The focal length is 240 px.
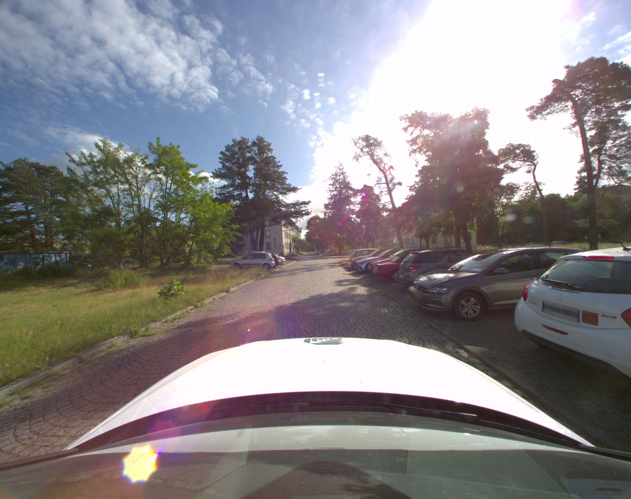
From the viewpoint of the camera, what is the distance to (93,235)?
17239 millimetres

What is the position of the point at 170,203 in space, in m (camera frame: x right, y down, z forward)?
(-10.75, -3.17, 16.99)

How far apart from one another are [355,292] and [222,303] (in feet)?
14.5

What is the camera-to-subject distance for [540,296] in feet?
10.1

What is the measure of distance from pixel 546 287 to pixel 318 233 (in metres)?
72.6

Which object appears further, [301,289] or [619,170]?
[619,170]

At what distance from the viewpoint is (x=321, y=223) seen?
257 ft

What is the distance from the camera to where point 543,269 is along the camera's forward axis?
3417 mm

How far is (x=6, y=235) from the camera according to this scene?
36.1 metres

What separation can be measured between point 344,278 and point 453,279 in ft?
24.8

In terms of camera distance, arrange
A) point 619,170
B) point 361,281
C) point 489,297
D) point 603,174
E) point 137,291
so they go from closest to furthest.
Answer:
point 489,297, point 137,291, point 361,281, point 619,170, point 603,174

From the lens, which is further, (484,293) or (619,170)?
(619,170)

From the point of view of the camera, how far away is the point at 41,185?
40988 millimetres

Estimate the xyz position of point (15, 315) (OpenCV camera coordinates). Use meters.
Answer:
(-7.90, 1.72, 6.12)

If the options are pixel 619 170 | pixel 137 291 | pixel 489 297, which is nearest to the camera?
pixel 489 297

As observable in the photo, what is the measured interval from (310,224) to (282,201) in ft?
118

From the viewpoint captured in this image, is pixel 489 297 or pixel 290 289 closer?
pixel 489 297

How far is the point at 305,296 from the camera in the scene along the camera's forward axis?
25.6 feet

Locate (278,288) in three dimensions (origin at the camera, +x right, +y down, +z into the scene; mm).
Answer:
(-1695, 1622, 9575)

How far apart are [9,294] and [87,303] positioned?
5.01 m

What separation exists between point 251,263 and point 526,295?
1844 centimetres

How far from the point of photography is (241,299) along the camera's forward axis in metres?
7.72

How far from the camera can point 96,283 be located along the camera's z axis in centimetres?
1181
